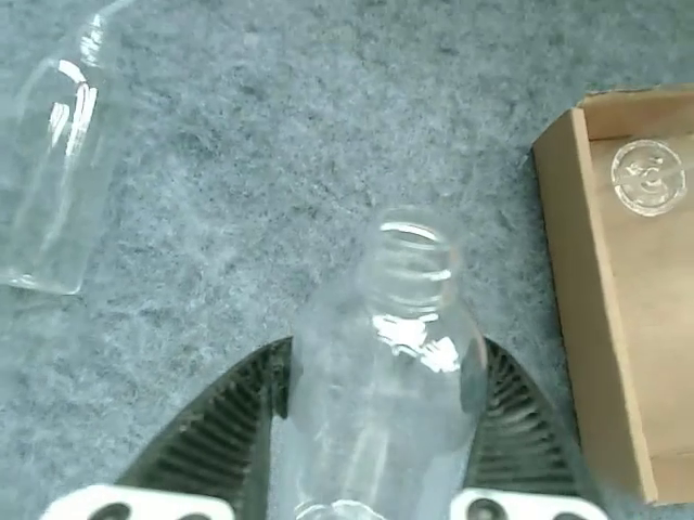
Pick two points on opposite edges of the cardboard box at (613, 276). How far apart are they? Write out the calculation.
Physical size: about 15.8 cm
Endpoints: (613, 91), (613, 489)
Size in pixels = 489 - 91 = 398 px
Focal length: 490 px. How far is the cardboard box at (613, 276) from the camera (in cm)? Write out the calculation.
Depth = focal length * physical size / size in pixels = 490 * 15.8 / 398 = 19.5 cm
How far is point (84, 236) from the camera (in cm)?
21.3
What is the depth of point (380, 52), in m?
0.234
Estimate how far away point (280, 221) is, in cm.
22.0
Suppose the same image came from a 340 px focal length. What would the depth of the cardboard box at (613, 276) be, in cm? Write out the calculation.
Depth = focal length * physical size / size in pixels = 340 * 15.8 / 398 = 13.5 cm
